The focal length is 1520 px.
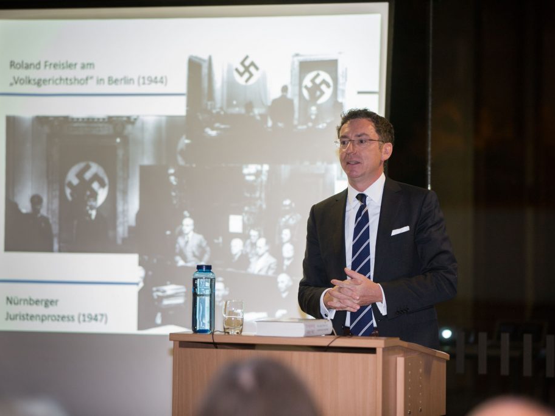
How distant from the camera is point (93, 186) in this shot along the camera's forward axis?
10108mm

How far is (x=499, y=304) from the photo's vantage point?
9.95 metres

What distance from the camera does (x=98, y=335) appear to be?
32.9 ft

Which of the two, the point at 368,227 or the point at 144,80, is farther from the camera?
the point at 144,80

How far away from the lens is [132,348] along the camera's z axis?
998 cm

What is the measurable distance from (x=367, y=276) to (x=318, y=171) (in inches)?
122

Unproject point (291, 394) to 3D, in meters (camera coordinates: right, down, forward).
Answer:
(0.02, 0.25, 1.99)

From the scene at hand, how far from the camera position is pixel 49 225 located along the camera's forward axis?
399 inches

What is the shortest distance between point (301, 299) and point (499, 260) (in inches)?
140

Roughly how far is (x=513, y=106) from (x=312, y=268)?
128 inches

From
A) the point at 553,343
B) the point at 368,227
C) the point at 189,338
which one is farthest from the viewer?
the point at 553,343

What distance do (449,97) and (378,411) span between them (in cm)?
539

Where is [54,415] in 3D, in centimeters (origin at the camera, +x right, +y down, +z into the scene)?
(-29, 27, 197)

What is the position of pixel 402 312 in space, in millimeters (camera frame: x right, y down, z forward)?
(492, 408, 5952)

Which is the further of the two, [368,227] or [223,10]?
[223,10]

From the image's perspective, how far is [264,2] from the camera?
392 inches

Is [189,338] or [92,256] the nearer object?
[189,338]

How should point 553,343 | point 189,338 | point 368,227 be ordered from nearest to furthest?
point 189,338
point 368,227
point 553,343

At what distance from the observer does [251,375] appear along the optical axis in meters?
1.99

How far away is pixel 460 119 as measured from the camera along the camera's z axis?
33.2 feet

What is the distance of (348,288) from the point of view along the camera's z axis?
572cm

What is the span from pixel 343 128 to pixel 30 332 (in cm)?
376

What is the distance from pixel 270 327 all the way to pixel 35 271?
497 centimetres
